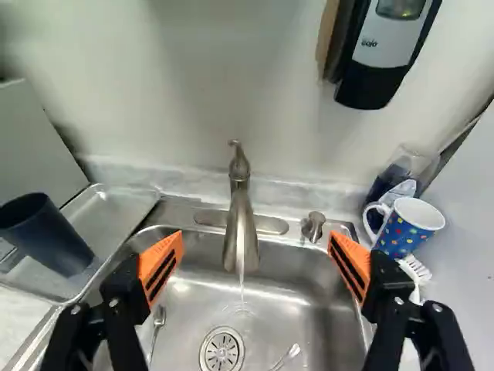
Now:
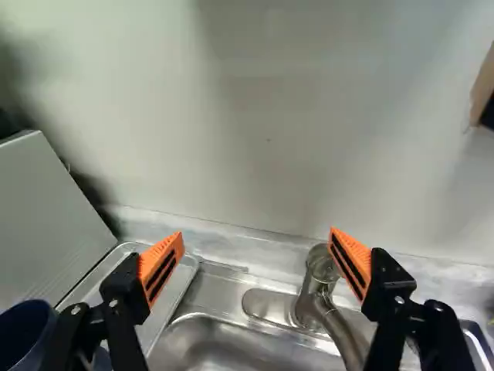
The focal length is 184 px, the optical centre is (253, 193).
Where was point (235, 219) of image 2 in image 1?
[188, 159]
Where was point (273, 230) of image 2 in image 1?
[217, 166]
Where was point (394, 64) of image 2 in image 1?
[268, 37]
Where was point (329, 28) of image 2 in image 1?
[228, 12]
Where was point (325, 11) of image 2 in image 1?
[224, 1]
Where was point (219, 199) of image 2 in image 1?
[174, 141]
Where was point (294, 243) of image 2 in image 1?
hidden
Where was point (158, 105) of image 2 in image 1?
[120, 61]
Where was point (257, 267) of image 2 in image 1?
[207, 196]
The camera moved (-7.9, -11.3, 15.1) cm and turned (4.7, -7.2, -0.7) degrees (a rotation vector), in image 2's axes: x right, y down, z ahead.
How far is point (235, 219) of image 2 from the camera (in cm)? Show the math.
Same point in image 1: (188, 159)
Lens distortion: small
With the camera's turn undone = (188, 159) rotated by (-4.7, 7.2, 0.7) degrees = (214, 175)
Disparity in y = 175 - 219 = -44 px
Pixels from centre = 175 - 193 = -18 px
Depth = (focal length * move down - pixels from centre * move ahead) / disparity = (184 * (-11.3) - (-18) * 15.1) / (-44) = (-2079.2 - (-271.8)) / (-44) = -1807.4 / (-44) = 41.1 cm
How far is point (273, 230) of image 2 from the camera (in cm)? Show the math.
Same point in image 1: (217, 166)
Lens distortion: small
With the camera's turn undone = (217, 166) rotated by (-4.7, 7.2, 0.7) degrees = (241, 181)
Disparity in y = 181 - 230 = -49 px
Pixels from centre = 181 - 193 = -12 px
Depth = (focal length * move down - pixels from centre * move ahead) / disparity = (184 * (-11.3) - (-12) * 15.1) / (-49) = (-2079.2 - (-181.2)) / (-49) = -1898 / (-49) = 38.7 cm
